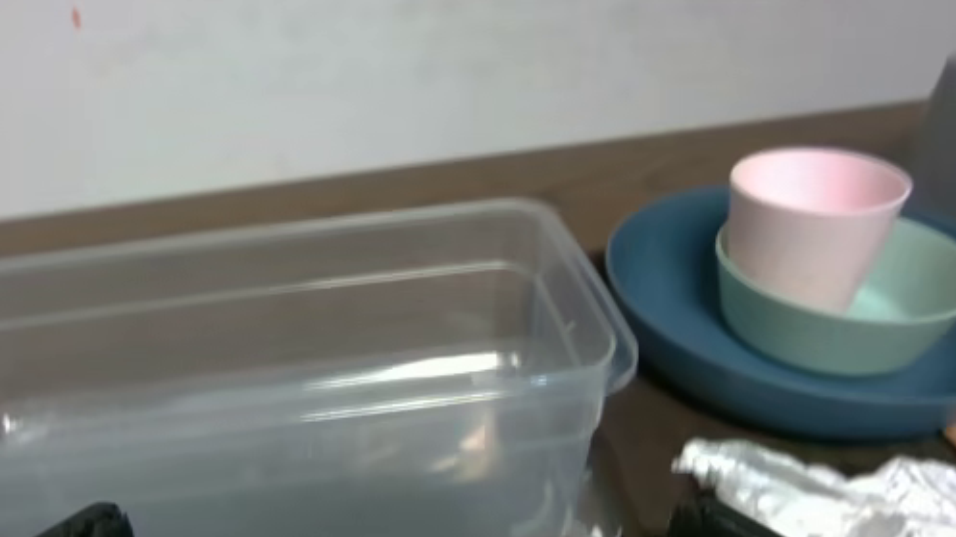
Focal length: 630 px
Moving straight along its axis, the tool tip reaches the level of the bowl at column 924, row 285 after 22 centimetres.
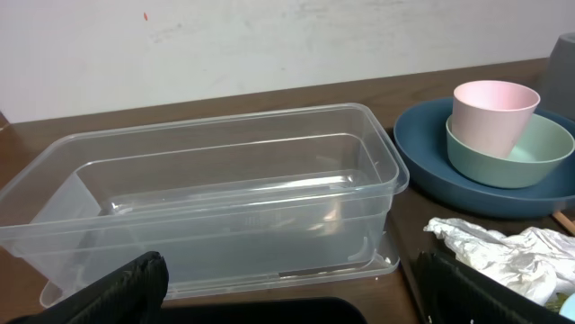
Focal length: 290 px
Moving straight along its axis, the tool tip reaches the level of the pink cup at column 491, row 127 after 20 centimetres.
